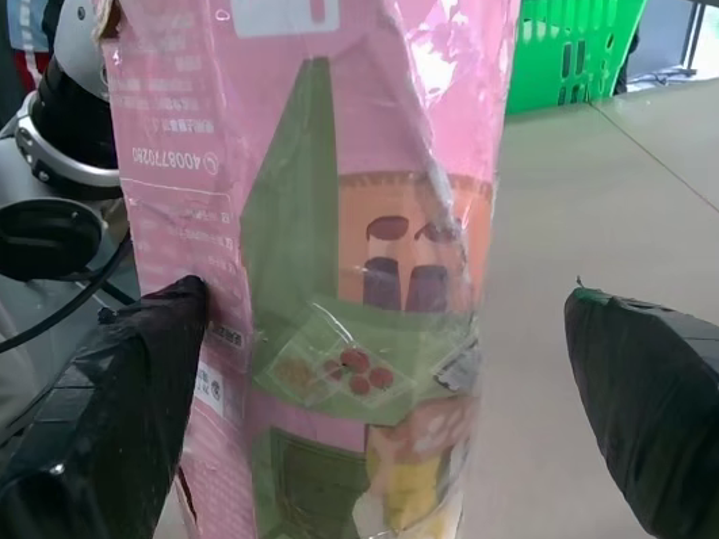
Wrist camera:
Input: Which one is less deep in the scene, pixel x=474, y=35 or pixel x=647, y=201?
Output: Pixel x=474, y=35.
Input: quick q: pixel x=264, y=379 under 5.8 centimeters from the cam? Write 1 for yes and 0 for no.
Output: 0
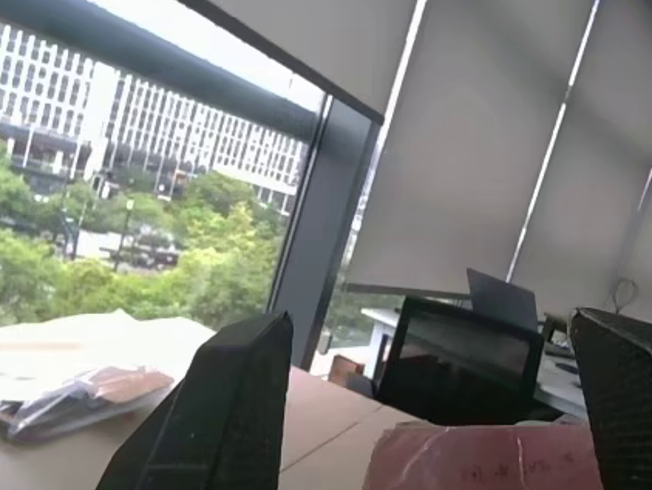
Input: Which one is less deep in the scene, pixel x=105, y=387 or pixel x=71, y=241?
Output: Pixel x=105, y=387.
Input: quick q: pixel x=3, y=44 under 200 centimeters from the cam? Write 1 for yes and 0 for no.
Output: 1
